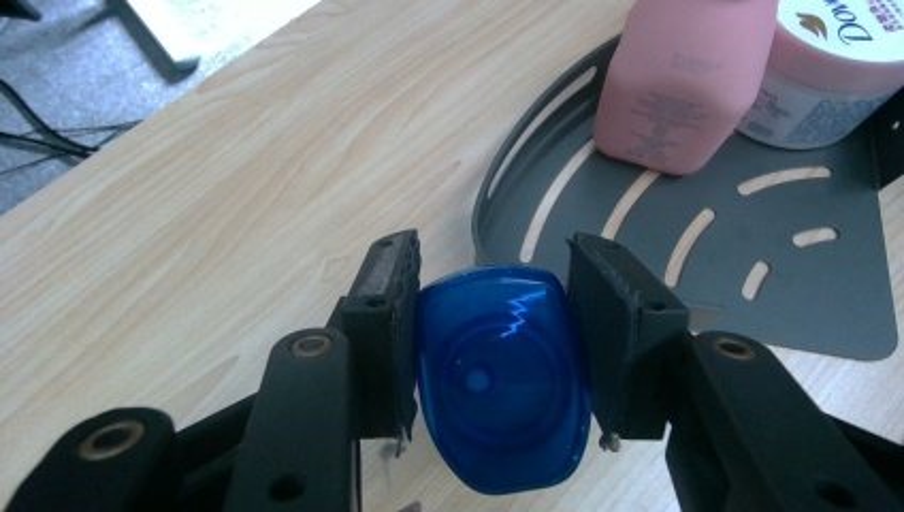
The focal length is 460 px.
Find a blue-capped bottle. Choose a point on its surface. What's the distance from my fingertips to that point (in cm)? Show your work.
Where the fingertips would meet: pixel (491, 287), depth ≈ 11.4 cm
Blue-capped bottle: pixel (502, 389), depth ≈ 8.9 cm
Forward = object depth - fingertip depth = 8.9 - 11.4 = -2.5 cm
Right of the fingertips ≈ 0.0 cm
Down from the fingertips ≈ 1.8 cm
Straight-line distance = √(forward² + right² + down²) = √((-2.5)² + 0.0² + 1.8²) = 3.1 cm
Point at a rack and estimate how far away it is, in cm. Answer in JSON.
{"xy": [811, 289], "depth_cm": 24.7}
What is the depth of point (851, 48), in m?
0.219
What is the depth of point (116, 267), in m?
0.292
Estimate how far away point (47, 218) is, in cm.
31.0
